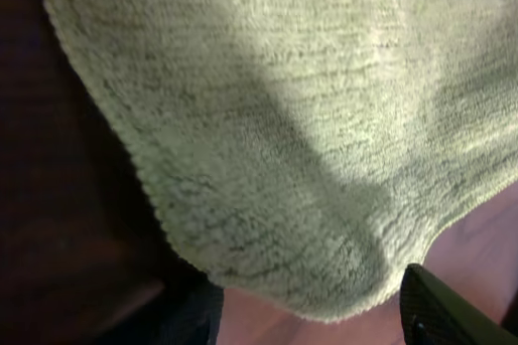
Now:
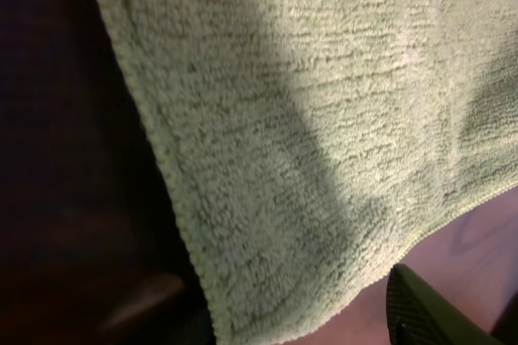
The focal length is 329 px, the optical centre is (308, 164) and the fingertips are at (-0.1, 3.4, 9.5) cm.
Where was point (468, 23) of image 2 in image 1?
[443, 24]
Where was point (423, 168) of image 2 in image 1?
[412, 164]
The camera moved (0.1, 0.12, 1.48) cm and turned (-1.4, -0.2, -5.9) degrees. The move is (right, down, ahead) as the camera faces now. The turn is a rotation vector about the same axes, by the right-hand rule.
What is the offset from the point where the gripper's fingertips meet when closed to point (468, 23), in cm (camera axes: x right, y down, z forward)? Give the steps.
In image 1: (443, 24)
Lens distortion: small
Corrected for the turn = (443, 24) rotated by (1.4, 0.2, 5.9) degrees = (460, 29)
Parallax in x = 460 - 468 = -8 px, too small to triangulate
Depth by eye ~ 15.3 cm
Right of the camera ~ 7.5 cm
Down from the camera ~ -6.7 cm
Offset = (right, down, depth) - fingertips = (7.5, -6.7, 15.3) - (-0.1, 3.4, 9.5) = (7.6, -10.1, 5.8) cm
Between the fingers? no
